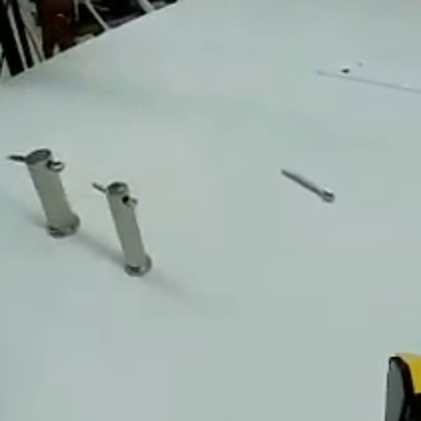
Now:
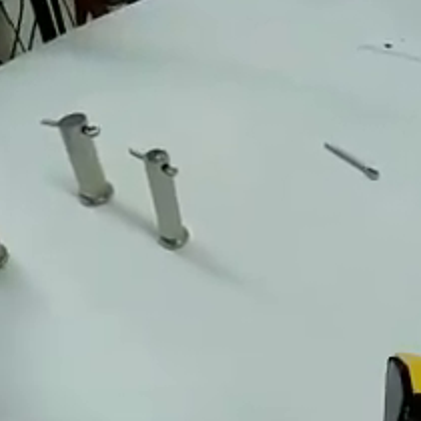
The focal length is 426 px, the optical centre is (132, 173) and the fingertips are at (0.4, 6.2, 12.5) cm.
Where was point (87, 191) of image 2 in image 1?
[54, 223]
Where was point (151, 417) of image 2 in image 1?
out of view
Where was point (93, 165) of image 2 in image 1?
[59, 198]
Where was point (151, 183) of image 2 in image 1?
[113, 214]
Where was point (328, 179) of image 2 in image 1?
[287, 204]
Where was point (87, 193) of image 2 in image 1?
[54, 225]
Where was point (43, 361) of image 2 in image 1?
[16, 386]
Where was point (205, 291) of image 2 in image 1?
[171, 316]
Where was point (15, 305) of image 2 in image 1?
out of view
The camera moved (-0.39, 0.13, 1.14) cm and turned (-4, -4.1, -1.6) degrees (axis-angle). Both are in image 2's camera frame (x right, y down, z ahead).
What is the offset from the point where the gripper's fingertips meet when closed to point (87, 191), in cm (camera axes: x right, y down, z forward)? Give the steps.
Same point in image 1: (54, 223)
Lens distortion: small
Corrected for the turn = (54, 223) rotated by (4, 4.1, 1.6) degrees = (85, 191)
Shift in x = 85 - 87 = -2 px, too small to triangulate
Depth by eye ≈ 30.2 cm
Right of the camera = (x - centre x) · depth / focal length = (87 - 132) · 30.2 / 426 = -3.2 cm
Down from the camera = (y - centre y) · depth / focal length = (191 - 173) · 30.2 / 426 = 1.3 cm
From the fingertips = (right, down, depth) - fingertips = (-3.2, 1.3, 30.2) - (0.4, 6.2, 12.5) = (-3.6, -4.9, 17.7) cm
Between the fingers? no
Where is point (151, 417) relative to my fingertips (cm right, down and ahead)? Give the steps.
Same point in image 1: out of view, so can't triangulate
Depth by eye ≈ 17.2 cm
Right of the camera ≈ 0.9 cm
Down from the camera ≈ 11.2 cm
From the fingertips = (right, down, depth) - fingertips = (0.9, 11.2, 17.2) - (0.4, 6.2, 12.5) = (0.5, 5.0, 4.7) cm
Between the fingers? no
